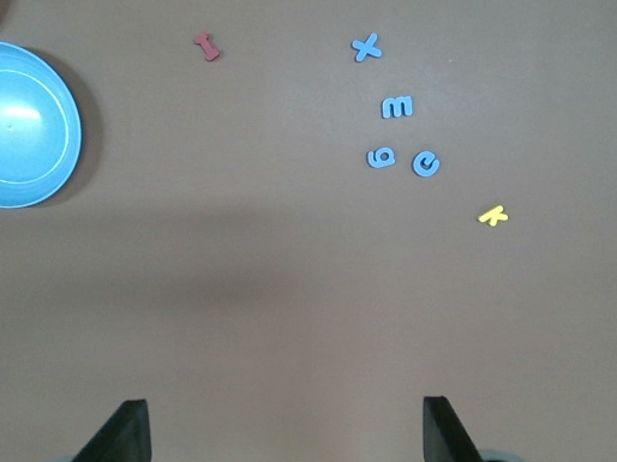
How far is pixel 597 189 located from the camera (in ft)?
1.96

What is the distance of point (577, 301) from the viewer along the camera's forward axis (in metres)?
0.63

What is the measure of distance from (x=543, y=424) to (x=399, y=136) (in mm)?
468

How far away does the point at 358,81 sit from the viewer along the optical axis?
0.58 m

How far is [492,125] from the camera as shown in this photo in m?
0.58

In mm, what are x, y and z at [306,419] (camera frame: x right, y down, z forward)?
(-2, 272, 666)

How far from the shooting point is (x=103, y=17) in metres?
0.57

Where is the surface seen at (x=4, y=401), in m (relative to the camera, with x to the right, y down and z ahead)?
(-0.436, 0.244, 0.666)

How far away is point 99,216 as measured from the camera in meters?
0.61

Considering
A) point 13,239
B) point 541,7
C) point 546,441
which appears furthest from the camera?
point 546,441

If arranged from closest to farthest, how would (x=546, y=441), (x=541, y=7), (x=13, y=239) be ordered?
(x=541, y=7) < (x=13, y=239) < (x=546, y=441)

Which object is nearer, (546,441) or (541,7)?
(541,7)

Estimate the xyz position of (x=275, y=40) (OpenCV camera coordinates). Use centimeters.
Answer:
(-4.0, -23.3, 56.9)

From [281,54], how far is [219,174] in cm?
16.8

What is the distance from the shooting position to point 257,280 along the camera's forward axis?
627 millimetres

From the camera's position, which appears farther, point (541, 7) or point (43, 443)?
point (43, 443)

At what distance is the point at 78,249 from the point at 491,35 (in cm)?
59.6

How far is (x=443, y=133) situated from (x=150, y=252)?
0.41m

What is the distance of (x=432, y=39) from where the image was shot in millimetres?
566

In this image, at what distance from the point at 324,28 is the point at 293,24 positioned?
0.04m

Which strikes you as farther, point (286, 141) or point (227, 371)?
point (227, 371)

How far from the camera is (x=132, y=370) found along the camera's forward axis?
0.66 metres

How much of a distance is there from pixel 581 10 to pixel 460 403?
0.54 m
